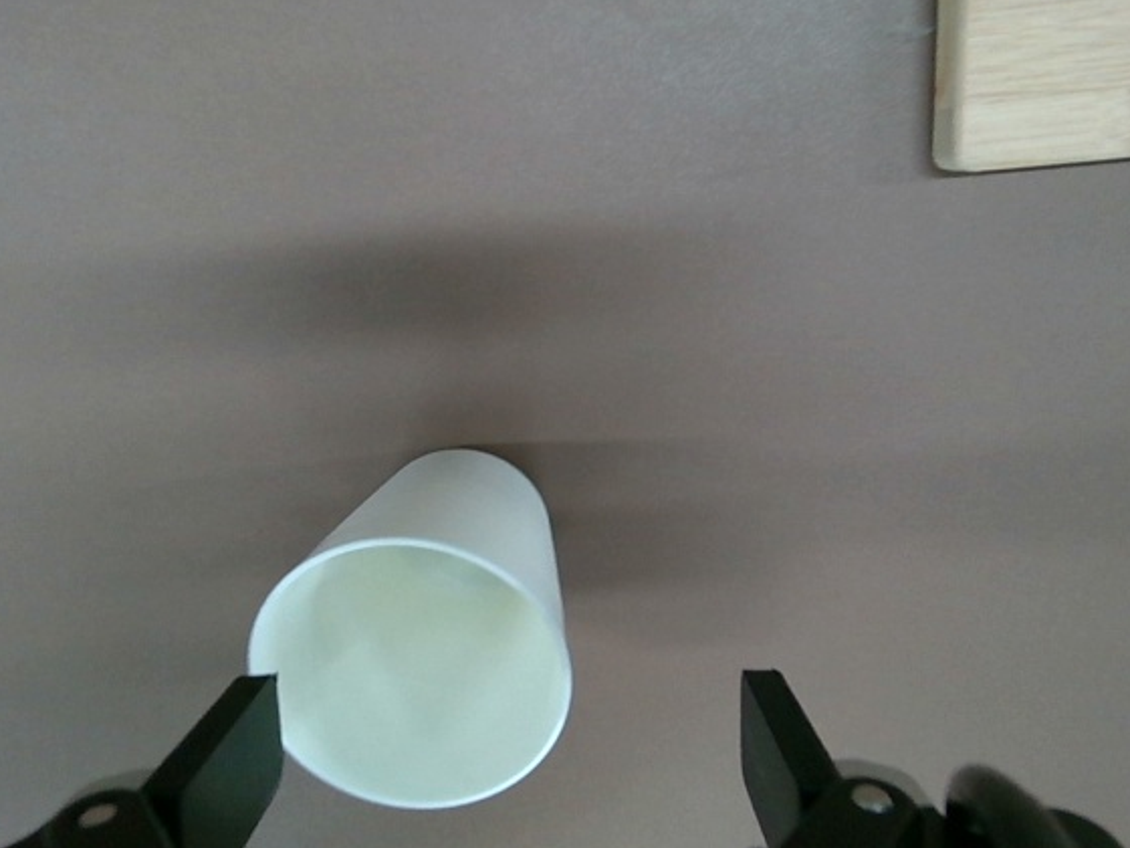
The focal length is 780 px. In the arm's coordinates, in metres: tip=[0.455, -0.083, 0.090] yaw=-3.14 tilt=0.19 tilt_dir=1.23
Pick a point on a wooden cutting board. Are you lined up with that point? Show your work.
Wooden cutting board: pixel (1052, 51)
Where the gripper would land: (538, 530)
Error right in the picture ≈ 0.134 m
Error up in the picture ≈ 0.131 m
Picture right, in the arm's axes = (cos(yaw), sin(yaw)) = (cos(-3.14), sin(-3.14)) = (-1.000, -0.002)
Picture up, in the arm's axes = (-sin(yaw), cos(yaw)) = (0.002, -1.000)
Move = error right · picture right + error up · picture up = 0.134 · (-1.000, -0.002) + 0.131 · (0.002, -1.000) = (-0.134, -0.131) m
New position = tip + move = (0.455, -0.083) + (-0.134, -0.131) = (0.321, -0.214) m
Length of the move = √((-0.134)² + (-0.131)²) = 0.187 m
Lined up (within 0.02 m)? 0.187 ≥ 0.02, so no
